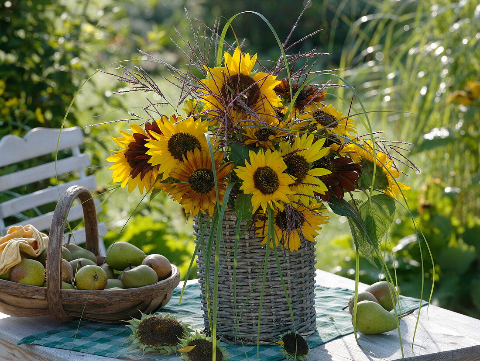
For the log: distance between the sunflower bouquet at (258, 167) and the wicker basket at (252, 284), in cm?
The sunflower bouquet at (258, 167) and the wicker basket at (252, 284) sit about 24.5 cm from each other.
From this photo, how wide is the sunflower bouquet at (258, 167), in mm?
The breadth of the sunflower bouquet at (258, 167) is about 525 mm.
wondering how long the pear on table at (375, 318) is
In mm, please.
The longest side of the pear on table at (375, 318) is approximately 113 mm.
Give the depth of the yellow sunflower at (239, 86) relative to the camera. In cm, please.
In camera coordinates, the yellow sunflower at (239, 86) has a depth of 135.0 cm.
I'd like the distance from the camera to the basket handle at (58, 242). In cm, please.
In this image, the depth of the basket handle at (58, 242) is roughly 144.2 cm.
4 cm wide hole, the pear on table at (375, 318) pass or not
No.
